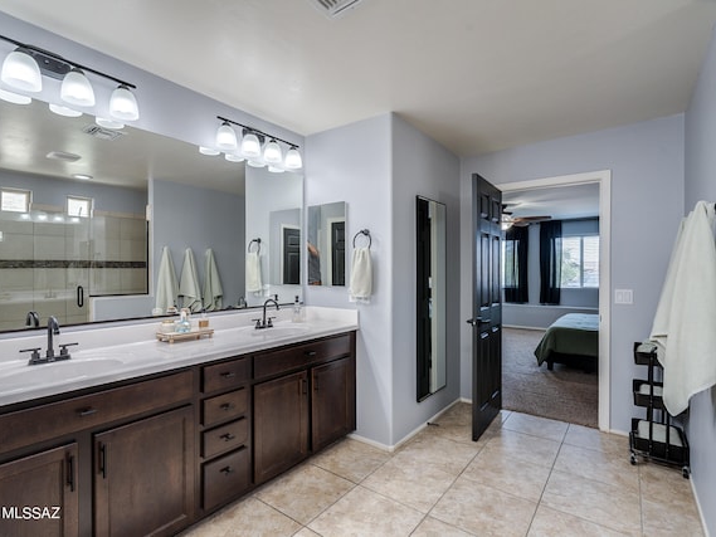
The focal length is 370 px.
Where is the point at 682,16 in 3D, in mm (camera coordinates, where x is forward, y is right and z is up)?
(1680, 1477, 1145)

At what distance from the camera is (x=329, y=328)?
2635 millimetres

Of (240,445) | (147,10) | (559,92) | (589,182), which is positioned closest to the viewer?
(147,10)

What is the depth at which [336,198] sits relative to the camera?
298 cm

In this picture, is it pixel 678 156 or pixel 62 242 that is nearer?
pixel 62 242

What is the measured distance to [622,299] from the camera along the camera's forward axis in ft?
9.69

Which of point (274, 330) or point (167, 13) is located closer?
point (167, 13)

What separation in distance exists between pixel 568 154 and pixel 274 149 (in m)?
2.50

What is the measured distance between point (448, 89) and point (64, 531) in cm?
292

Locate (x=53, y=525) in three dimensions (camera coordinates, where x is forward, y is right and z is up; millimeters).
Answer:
(1360, -1141, -961)

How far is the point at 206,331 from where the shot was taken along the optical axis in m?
2.29

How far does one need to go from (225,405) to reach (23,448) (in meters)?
0.82

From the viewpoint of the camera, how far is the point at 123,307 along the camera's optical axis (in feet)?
6.84

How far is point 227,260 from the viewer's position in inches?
104

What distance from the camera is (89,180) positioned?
6.58 ft

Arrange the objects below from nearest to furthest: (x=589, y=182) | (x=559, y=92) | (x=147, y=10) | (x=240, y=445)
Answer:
(x=147, y=10)
(x=240, y=445)
(x=559, y=92)
(x=589, y=182)

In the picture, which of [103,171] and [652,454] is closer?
[103,171]

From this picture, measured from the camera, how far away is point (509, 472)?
242 centimetres

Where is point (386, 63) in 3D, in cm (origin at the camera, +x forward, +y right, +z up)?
(206, 16, 115)

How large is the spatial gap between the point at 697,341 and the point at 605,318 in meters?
1.43

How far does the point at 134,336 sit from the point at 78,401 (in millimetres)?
686

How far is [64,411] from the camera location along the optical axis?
4.57 feet

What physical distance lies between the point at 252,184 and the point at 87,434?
6.18 ft
